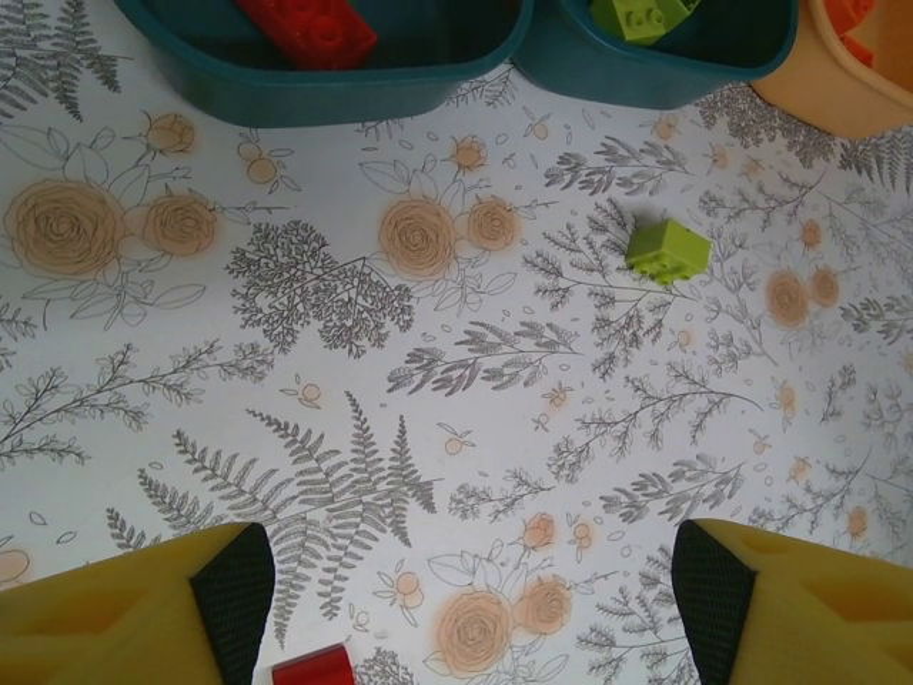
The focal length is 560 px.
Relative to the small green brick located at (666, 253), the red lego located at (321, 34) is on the left in the image.
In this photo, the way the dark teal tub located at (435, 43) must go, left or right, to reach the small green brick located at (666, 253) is right.
